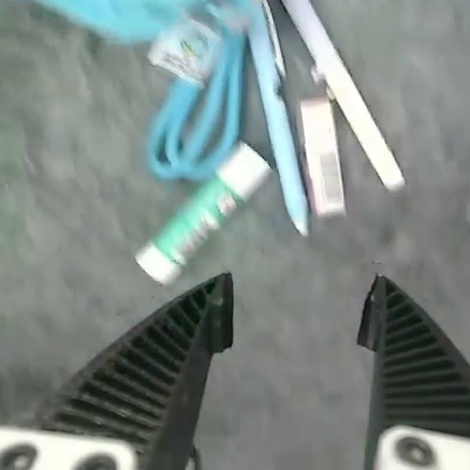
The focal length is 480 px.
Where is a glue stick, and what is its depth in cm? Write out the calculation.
Position in the image: (163, 258)
Edge pixels: (148, 274), (259, 155)
Size in pixels = sqrt((259 - 148)**2 + (274 - 155)**2) = 163 px
Real size ~ 8.1 cm
Depth = focal length * real size / size in pixels = 480 * 8.1 / 163 = 23.9 cm
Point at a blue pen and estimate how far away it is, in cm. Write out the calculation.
Position in the image: (259, 30)
Edge pixels: (255, 14), (302, 235)
Size in pixels = sqrt((302 - 255)**2 + (235 - 14)**2) = 226 px
Real size ~ 11.8 cm
Depth = focal length * real size / size in pixels = 480 * 11.8 / 226 = 25.1 cm
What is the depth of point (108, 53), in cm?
24.4
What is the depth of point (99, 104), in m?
0.245
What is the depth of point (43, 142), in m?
0.243
